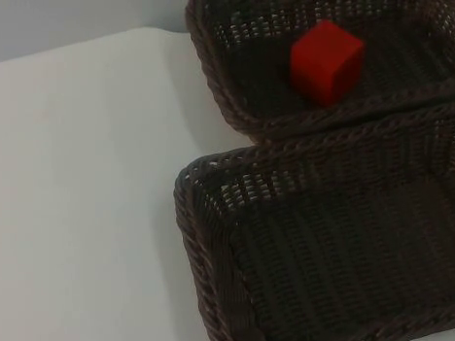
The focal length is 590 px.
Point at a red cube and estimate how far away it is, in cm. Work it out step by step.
Position in the image: (327, 60)
Opposite edges: (305, 94), (344, 31)
Size in the image = √((344 − 305)² + (94 − 31)²) = 74 px
Physical size ≈ 6.8 cm
Distance = focal length × physical size ÷ size in the image = 590 × 6.8 ÷ 74 = 54.2 cm
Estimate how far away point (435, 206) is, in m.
0.532
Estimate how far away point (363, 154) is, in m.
0.517
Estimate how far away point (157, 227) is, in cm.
52.3
